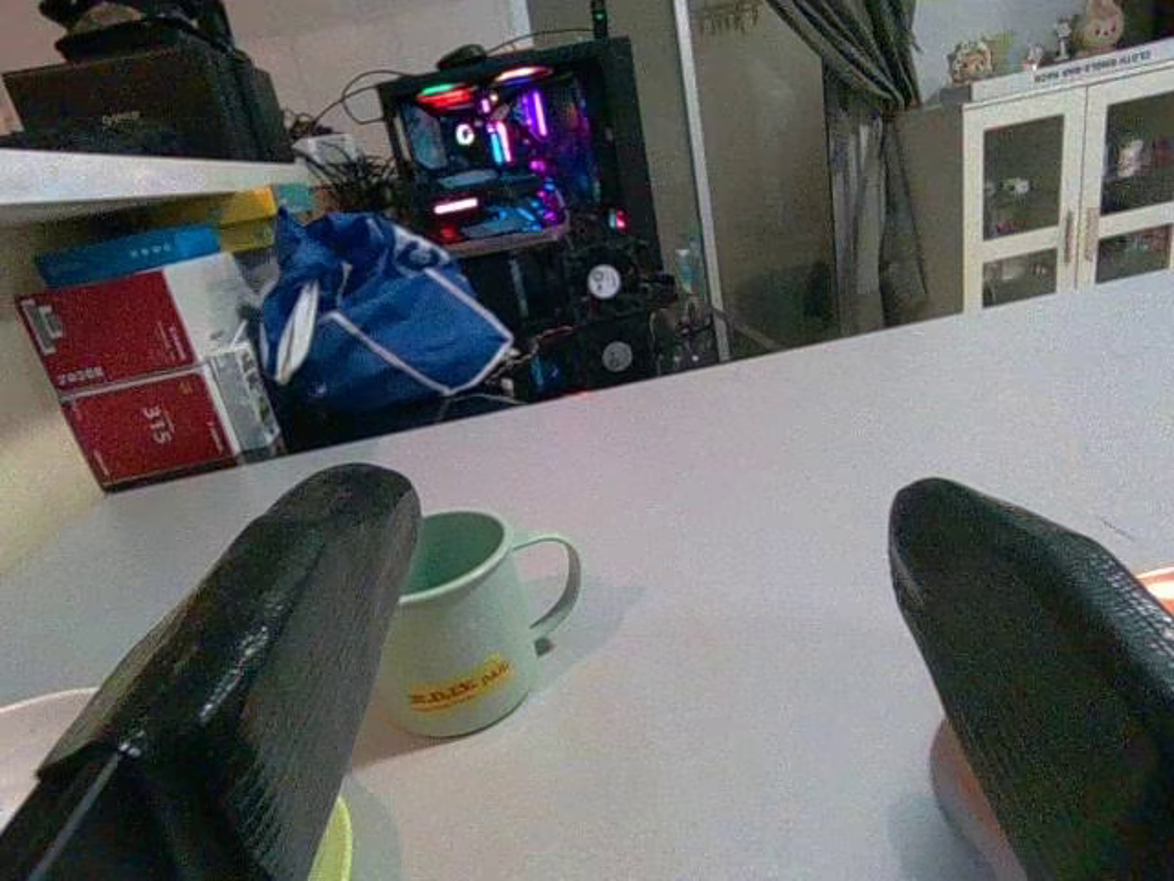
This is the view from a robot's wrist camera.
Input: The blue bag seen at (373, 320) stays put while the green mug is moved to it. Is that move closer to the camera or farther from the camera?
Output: Farther
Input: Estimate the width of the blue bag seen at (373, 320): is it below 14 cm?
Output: No
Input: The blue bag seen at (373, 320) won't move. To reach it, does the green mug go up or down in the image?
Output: Up
